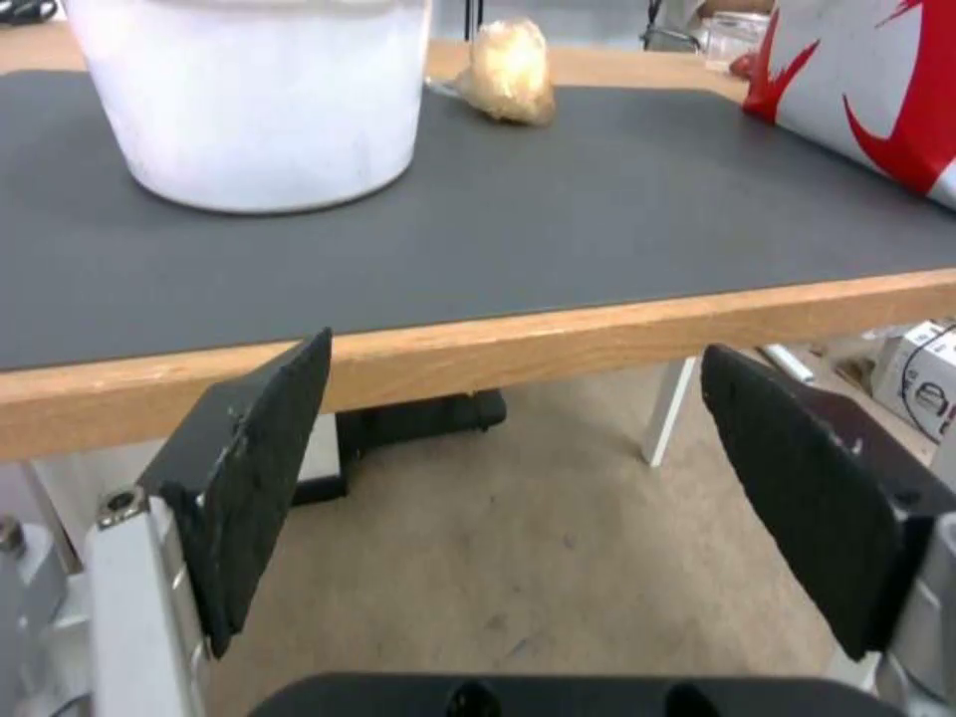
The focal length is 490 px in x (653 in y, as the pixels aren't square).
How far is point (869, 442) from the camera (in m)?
0.081
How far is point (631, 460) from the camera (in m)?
1.290
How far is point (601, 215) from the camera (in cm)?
32.7
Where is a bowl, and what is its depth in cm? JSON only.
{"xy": [250, 100], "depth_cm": 24.4}
